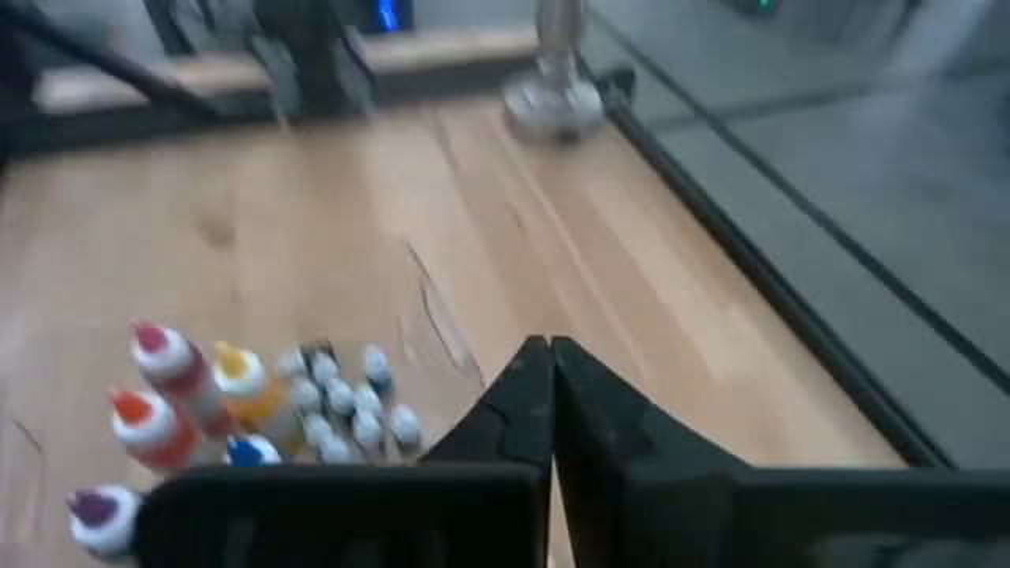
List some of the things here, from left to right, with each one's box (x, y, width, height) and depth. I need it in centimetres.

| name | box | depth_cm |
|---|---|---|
| white bottle with purple cap | [68, 486, 74, 77] | 24.6 |
| white bottle with orange cap | [109, 388, 112, 85] | 28.1 |
| white bottle with red cap | [131, 320, 104, 119] | 31.6 |
| white bottle with yellow cap | [213, 342, 90, 116] | 31.8 |
| white bottle with blue cap | [223, 435, 59, 32] | 25.9 |

